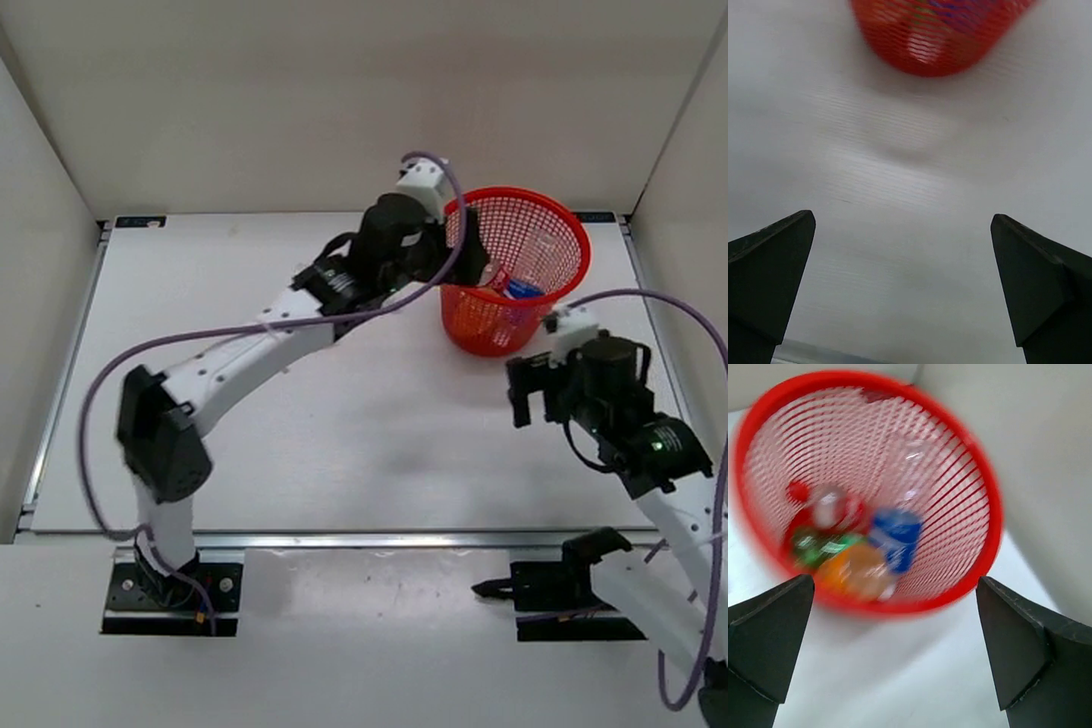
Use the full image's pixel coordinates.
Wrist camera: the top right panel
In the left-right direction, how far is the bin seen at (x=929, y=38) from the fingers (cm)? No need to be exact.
2 cm right
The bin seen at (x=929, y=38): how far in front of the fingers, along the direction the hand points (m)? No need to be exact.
About 0.21 m
